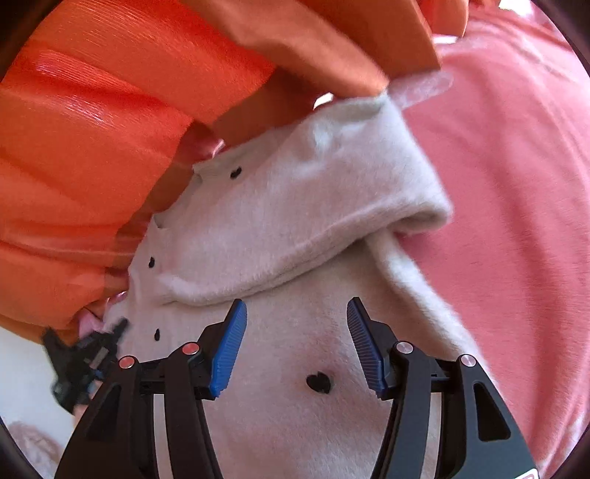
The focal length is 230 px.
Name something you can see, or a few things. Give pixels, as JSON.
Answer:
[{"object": "pink cloth", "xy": [516, 220]}, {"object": "white fuzzy garment", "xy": [295, 228]}, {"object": "orange fabric", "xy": [92, 147]}]

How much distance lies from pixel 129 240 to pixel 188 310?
29.1 centimetres

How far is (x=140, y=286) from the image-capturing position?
0.377 metres

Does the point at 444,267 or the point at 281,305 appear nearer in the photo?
the point at 444,267

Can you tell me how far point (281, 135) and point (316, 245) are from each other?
0.609 ft

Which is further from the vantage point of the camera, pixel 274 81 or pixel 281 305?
pixel 274 81

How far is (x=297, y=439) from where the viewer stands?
124 mm

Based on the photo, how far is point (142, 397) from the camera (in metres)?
0.054

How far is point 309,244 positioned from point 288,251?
0.020m

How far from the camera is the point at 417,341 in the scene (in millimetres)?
115

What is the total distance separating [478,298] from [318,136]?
7.48 inches

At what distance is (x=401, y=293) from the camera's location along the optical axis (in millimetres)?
126

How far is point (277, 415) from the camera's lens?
0.141 m

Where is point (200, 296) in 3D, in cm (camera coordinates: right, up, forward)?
(-10.9, -5.4, 23.5)

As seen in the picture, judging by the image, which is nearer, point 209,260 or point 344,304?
point 344,304

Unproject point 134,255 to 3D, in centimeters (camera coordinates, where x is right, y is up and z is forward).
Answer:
(-35.8, -1.6, 40.7)

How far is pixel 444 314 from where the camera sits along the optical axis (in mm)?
109

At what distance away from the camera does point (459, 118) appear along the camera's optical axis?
15.4 cm
